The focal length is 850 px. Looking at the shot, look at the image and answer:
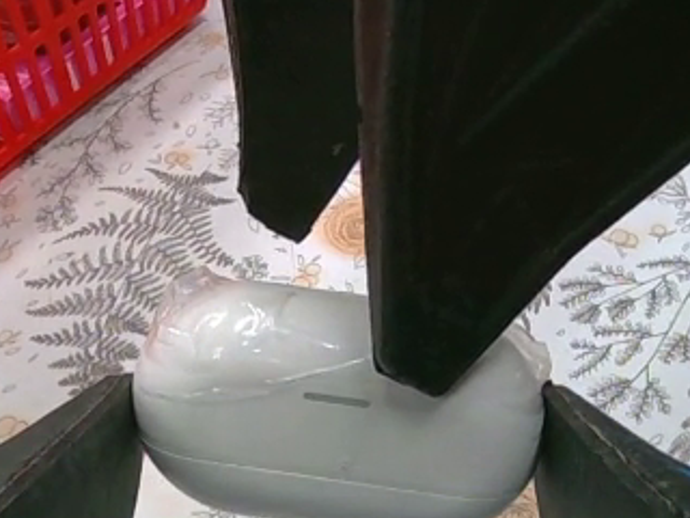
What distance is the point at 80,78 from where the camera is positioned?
498 mm

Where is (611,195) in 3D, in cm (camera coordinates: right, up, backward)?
(3.5, 0.8, -11.1)

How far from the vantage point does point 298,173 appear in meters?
0.174

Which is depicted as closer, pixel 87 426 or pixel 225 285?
pixel 87 426

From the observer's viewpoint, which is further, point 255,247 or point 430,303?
point 255,247

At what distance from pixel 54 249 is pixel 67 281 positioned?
0.086ft

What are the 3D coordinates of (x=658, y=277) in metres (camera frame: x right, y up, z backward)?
(0.149, -0.009, -0.400)

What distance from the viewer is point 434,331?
0.376 feet

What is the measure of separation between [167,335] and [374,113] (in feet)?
0.174

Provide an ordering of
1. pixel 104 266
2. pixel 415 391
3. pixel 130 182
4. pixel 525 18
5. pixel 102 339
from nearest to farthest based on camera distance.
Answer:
pixel 525 18
pixel 415 391
pixel 102 339
pixel 104 266
pixel 130 182

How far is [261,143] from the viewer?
0.168 m

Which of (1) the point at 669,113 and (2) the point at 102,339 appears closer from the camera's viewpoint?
(1) the point at 669,113

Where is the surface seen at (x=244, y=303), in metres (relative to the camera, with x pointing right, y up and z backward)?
(-0.016, -0.007, -0.133)

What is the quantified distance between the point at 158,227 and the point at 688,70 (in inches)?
14.57

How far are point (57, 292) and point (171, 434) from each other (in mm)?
313

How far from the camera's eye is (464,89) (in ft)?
0.328

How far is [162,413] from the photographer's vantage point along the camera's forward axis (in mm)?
131

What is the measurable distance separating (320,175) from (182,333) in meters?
0.056

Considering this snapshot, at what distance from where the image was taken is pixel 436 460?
0.419 feet

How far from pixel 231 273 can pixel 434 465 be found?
303 mm

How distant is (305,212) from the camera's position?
178 mm

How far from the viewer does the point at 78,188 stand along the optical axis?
1.551 feet

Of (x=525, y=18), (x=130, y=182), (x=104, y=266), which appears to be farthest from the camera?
(x=130, y=182)
